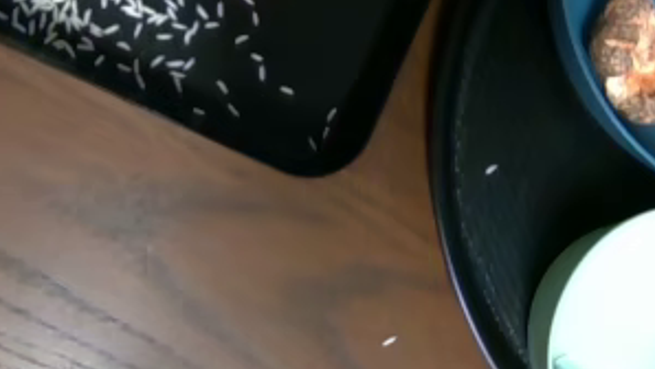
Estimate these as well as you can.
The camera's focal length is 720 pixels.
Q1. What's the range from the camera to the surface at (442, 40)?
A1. 32.1 cm

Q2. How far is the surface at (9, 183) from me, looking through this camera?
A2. 29.7 cm

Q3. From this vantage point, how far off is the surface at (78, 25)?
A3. 29.6 cm

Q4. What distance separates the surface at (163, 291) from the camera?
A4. 30.8 cm

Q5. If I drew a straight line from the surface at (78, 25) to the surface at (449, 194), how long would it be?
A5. 17.6 cm

